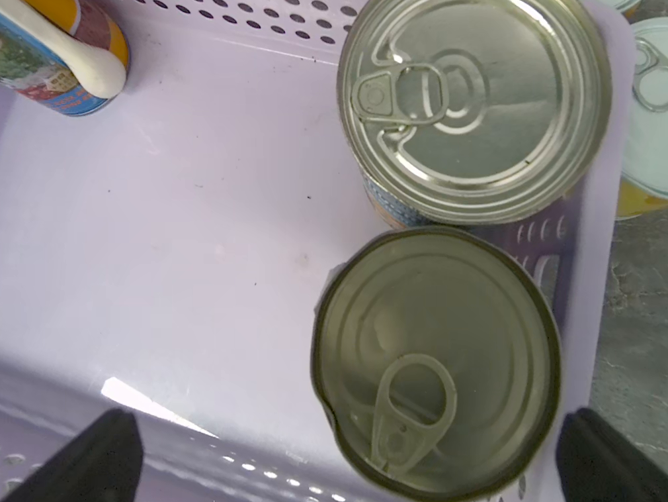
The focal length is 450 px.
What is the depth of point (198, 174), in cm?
26.1
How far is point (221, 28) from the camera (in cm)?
26.2
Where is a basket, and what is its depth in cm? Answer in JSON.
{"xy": [74, 265], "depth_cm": 25.9}
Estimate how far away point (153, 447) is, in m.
0.235
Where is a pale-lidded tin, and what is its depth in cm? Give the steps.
Pixel: (475, 67)
Endpoints: (338, 92), (610, 87)
Apparent span = √((610 - 338)² + (92 - 87)²) = 272 px
True span ≈ 8.4 cm
Distance from the camera = focal length × true span / apparent span = 450 × 8.4 / 272 = 13.9 cm
